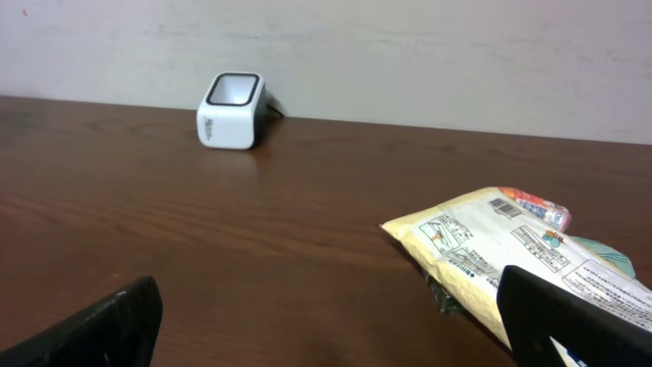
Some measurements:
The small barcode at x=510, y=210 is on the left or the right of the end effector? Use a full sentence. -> To grasp the small barcode at x=510, y=210, the jaws have to slide right.
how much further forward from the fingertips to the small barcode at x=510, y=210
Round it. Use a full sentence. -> Along the tool axis, the small barcode at x=510, y=210 sits beyond the tool tip by 0.19 m.
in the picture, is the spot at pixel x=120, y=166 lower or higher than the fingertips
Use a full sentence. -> In the picture, the spot at pixel x=120, y=166 appears higher than the fingertips.
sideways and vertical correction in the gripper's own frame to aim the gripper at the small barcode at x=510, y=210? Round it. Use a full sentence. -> In the gripper frame, pointing the fingers straight at the small barcode at x=510, y=210 calls for a shift of 0.17 m to the right and 0.08 m down.
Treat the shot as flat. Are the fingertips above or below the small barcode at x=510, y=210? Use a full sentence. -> The fingertips appear below the small barcode at x=510, y=210 in the shot.
